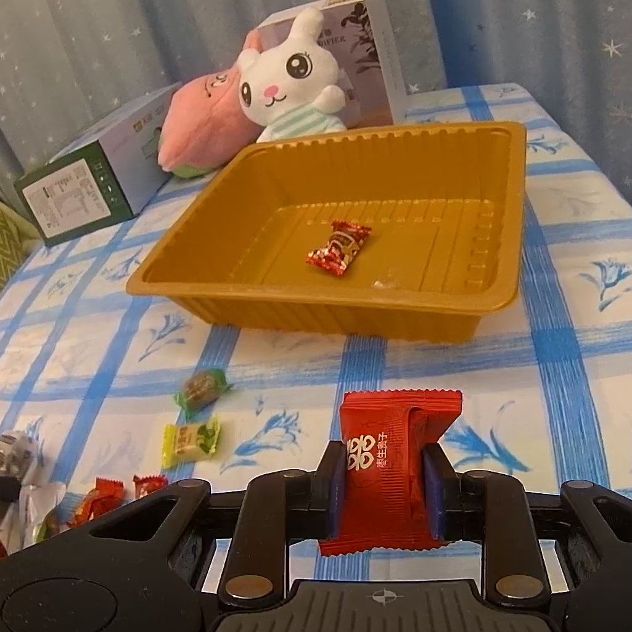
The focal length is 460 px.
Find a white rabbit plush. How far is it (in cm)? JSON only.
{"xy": [290, 93], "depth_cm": 42.1}
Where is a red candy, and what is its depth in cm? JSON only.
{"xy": [348, 238], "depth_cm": 35.7}
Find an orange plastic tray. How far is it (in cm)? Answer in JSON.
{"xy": [438, 193], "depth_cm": 38.9}
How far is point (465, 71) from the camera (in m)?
0.645
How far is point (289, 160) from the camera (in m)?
0.412
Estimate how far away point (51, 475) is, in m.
0.282
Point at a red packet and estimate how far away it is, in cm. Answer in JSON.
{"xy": [386, 427], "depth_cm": 13.8}
